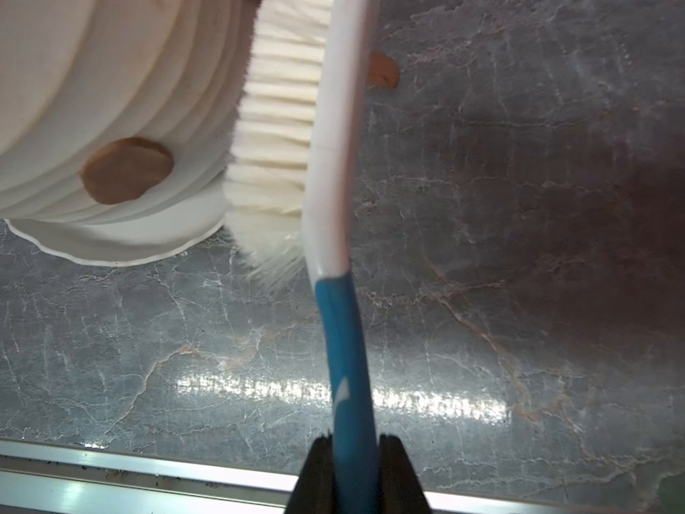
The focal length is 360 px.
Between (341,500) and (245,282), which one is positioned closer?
(341,500)

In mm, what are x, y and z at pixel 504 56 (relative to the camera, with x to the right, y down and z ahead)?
(92, -106, 201)

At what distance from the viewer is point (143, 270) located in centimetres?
22.7

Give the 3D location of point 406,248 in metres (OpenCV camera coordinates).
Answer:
(0.037, -0.005, 0.206)

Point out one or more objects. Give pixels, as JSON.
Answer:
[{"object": "brush", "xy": [336, 105]}]

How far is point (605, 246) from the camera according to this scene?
192 mm

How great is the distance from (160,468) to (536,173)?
276 mm

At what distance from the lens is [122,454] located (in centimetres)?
22.7

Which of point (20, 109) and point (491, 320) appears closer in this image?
point (20, 109)

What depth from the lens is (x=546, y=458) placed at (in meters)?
0.195

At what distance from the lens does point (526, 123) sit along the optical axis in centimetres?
19.8

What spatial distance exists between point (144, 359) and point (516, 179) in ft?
0.796

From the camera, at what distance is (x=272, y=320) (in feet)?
0.708

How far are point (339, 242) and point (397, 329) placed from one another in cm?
13.7

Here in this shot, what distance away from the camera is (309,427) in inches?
8.35

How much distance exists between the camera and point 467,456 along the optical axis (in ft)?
0.656

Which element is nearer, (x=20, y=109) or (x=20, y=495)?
(x=20, y=109)

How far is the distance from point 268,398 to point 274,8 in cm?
18.5
